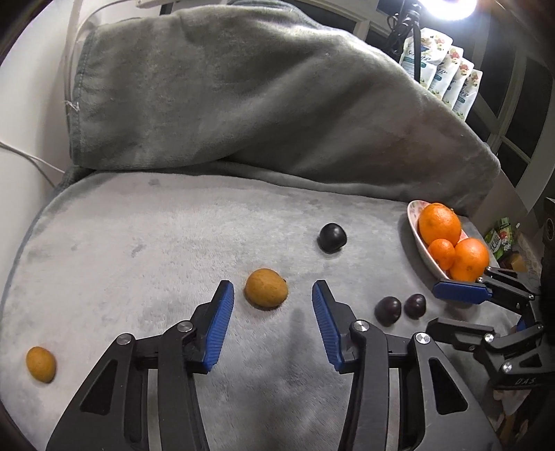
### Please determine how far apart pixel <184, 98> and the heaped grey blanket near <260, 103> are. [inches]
~3.1 in

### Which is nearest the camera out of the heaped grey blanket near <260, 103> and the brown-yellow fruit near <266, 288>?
the brown-yellow fruit

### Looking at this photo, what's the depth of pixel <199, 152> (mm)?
~212 mm

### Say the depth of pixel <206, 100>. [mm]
~180 mm

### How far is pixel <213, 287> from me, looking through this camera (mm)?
~149 mm

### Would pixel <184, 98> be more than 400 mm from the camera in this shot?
no

